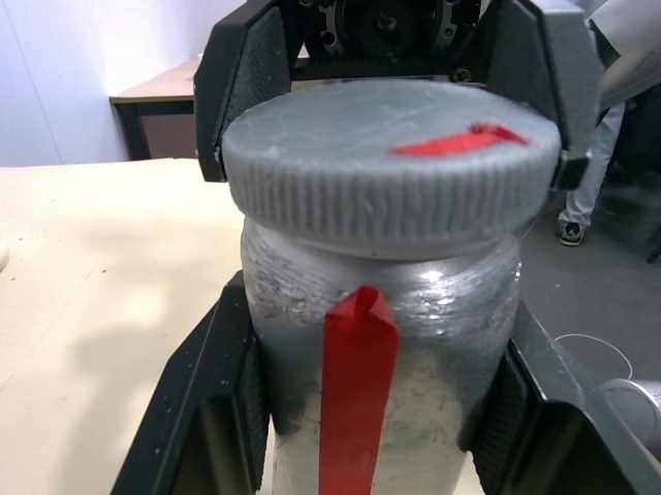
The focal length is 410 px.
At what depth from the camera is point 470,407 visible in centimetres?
6.5

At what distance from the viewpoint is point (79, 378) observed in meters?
0.286

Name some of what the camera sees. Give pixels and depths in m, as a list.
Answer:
- jar (386,360): 0.057 m

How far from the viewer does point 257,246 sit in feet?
0.201

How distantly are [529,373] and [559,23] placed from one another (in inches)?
2.17

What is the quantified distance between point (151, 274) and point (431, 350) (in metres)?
0.389

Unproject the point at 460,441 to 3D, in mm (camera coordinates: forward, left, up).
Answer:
(70, -22, -34)

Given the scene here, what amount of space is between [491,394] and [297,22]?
0.110m

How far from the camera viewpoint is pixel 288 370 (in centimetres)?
6.4

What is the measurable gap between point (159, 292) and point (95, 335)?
6.5 centimetres

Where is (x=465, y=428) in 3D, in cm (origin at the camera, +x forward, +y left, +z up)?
(6.8, -2.2, -3.1)

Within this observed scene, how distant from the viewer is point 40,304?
36.0cm

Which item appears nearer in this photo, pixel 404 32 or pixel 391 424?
pixel 391 424

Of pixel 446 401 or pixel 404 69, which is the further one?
pixel 404 69

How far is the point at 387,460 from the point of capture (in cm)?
6.7

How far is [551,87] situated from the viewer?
64 millimetres

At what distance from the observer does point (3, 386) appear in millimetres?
281
